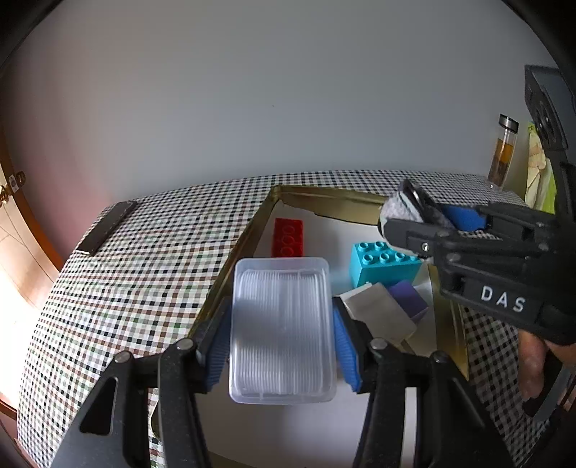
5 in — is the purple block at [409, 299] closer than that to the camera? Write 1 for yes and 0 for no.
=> 0
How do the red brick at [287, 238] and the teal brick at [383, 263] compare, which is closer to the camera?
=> the teal brick
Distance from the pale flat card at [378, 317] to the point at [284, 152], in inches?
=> about 14.2 in
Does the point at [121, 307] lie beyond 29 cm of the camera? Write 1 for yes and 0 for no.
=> 0
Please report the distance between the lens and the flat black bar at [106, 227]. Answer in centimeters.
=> about 32.0 cm
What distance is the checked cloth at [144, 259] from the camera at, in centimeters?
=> about 25.9 cm
